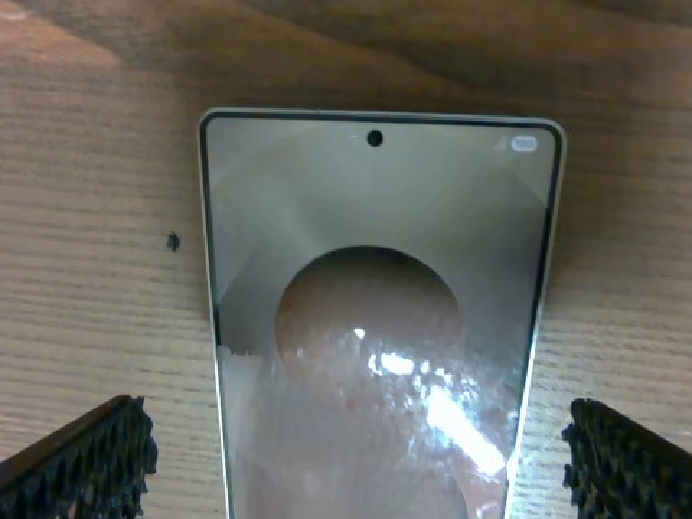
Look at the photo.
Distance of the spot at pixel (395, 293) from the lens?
10.8 cm
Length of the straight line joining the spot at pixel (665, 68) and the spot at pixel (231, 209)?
9.9 cm
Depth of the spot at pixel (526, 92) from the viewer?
9.9 cm
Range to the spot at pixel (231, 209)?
10.8 cm
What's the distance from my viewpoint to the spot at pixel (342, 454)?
12.8 cm
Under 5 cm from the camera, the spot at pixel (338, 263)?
no
